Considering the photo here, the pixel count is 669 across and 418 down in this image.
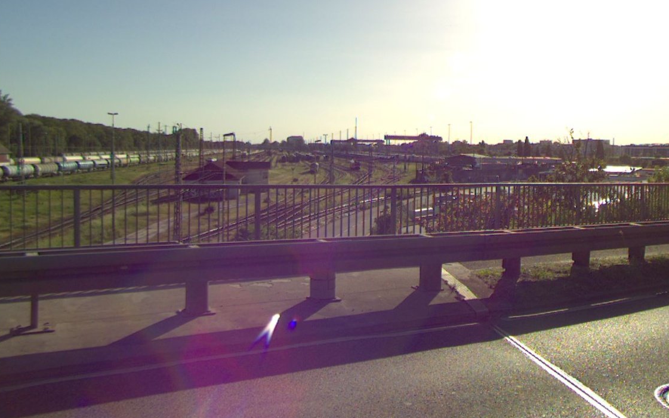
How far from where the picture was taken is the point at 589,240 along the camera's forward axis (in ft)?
25.5

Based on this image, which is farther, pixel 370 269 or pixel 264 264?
pixel 370 269

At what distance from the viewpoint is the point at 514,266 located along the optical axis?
24.7ft

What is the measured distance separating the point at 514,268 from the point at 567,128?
15.6 m

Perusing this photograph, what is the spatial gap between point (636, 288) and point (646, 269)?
0.64 meters

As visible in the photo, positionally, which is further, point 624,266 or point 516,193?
point 516,193

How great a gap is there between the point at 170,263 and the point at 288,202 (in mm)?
3667

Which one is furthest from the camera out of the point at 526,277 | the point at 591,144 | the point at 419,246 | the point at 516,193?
the point at 591,144

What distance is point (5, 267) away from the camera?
488cm

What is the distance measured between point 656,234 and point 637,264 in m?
0.98

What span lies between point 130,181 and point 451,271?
14.3 ft

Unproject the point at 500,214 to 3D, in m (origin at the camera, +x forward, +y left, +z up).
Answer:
(13.39, -3.88, -0.11)

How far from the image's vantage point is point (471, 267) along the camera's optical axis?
25.3ft

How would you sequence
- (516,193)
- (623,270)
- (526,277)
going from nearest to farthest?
(526,277) < (623,270) < (516,193)

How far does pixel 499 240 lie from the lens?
709cm

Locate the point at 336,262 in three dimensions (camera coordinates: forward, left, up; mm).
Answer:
(6072, -38, -522)

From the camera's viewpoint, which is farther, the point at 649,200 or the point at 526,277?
the point at 649,200

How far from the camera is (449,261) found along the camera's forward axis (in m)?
8.14

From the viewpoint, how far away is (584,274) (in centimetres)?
749

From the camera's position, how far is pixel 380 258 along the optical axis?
20.6 feet

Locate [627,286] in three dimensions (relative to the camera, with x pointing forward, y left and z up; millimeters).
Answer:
(7503, -3871, -993)

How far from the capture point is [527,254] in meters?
8.79

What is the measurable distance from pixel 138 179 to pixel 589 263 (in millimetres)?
6138
